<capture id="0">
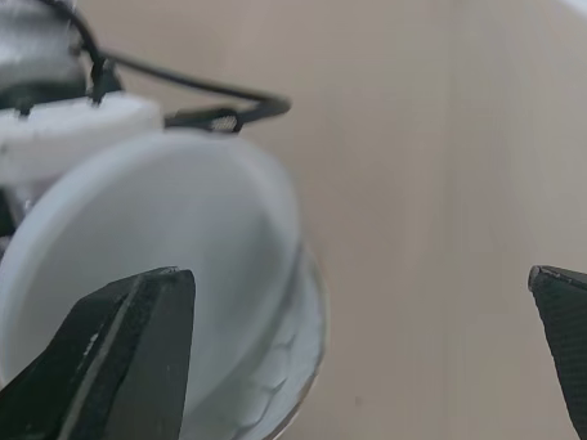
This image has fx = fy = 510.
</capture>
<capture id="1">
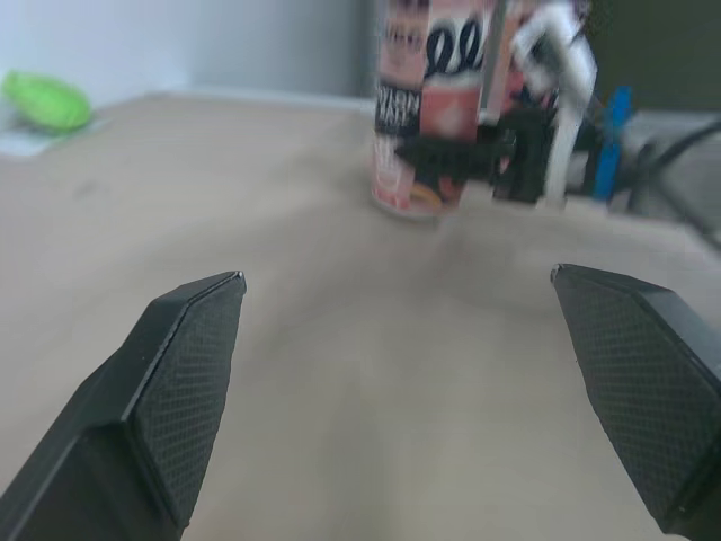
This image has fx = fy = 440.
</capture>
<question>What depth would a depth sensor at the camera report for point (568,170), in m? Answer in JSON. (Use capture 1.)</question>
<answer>{"value_m": 0.284}</answer>
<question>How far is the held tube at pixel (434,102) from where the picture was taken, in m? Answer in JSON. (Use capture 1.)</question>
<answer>{"value_m": 0.307}</answer>
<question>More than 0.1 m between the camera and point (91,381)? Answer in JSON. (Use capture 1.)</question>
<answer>{"value": false}</answer>
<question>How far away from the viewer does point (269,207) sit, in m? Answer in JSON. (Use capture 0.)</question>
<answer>{"value_m": 0.134}</answer>
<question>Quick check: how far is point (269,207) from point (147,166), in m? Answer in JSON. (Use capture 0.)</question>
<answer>{"value_m": 0.035}</answer>
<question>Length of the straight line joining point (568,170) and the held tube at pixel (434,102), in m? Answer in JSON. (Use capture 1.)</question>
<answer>{"value_m": 0.101}</answer>
